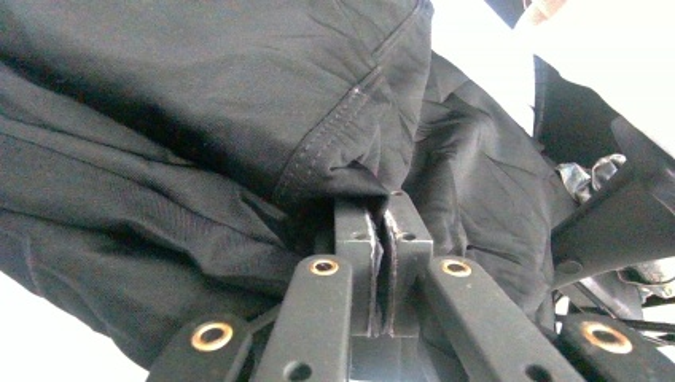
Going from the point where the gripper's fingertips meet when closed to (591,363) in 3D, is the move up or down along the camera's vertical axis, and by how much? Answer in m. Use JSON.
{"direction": "down", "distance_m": 0.018}

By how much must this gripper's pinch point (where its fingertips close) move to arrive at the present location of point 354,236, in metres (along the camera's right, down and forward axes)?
(-0.006, 0.003, -0.031)

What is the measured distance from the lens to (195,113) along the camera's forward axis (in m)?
0.089

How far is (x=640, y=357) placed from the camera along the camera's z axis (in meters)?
0.051

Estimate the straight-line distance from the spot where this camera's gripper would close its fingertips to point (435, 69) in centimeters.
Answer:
14.1

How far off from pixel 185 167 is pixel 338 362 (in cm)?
6.3

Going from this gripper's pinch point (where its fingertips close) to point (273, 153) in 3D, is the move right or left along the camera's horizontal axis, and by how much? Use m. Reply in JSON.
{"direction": "left", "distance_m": 0.027}

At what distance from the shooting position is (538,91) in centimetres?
32.3

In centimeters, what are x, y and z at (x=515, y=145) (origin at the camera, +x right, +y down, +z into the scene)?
(11.8, -3.1, 23.0)

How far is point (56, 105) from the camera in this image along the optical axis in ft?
0.264

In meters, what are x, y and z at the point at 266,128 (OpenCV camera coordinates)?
(-0.019, -0.017, 0.094)

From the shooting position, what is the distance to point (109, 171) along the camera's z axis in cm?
8.0

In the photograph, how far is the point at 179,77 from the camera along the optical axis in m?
0.091

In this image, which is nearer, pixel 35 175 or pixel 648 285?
pixel 35 175

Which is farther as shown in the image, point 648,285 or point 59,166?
point 648,285

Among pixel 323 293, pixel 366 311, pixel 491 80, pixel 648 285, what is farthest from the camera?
pixel 648 285

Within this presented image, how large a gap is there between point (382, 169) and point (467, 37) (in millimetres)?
206

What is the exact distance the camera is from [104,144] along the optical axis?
0.082m

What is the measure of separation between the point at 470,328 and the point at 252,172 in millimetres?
64

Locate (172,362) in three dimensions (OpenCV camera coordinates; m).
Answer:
(-0.024, 0.025, 0.050)

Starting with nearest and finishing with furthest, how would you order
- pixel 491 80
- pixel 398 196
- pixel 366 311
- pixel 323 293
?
1. pixel 323 293
2. pixel 366 311
3. pixel 398 196
4. pixel 491 80

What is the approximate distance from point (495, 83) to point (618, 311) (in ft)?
2.556

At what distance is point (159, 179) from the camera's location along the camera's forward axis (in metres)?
0.083

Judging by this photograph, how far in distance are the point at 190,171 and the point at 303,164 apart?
0.029 metres

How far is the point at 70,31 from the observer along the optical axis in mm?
82

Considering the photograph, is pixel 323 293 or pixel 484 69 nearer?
pixel 323 293
